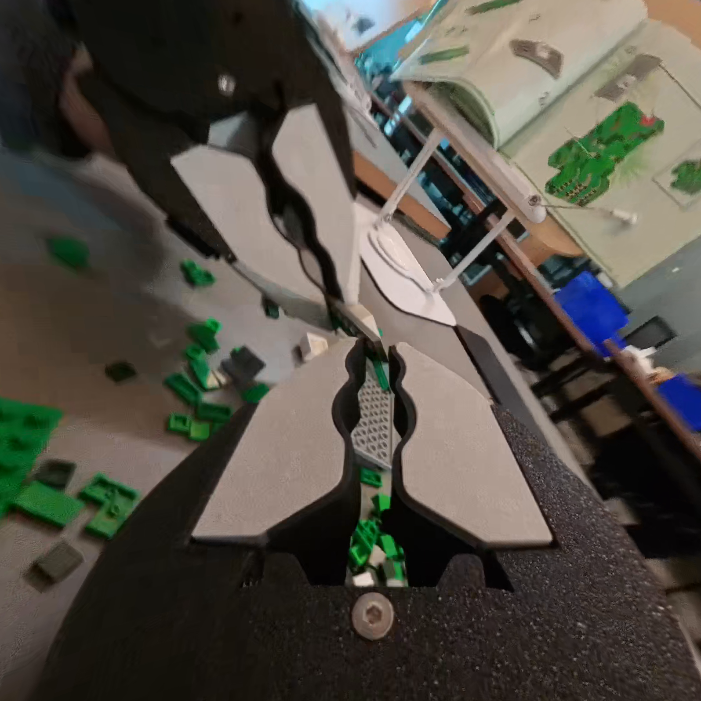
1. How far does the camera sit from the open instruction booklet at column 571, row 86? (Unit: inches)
14.2 inches
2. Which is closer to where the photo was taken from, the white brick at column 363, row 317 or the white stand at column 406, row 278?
the white brick
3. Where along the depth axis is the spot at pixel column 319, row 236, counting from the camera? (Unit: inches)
6.5 inches
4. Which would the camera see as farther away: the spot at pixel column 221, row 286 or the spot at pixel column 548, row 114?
the spot at pixel column 548, row 114
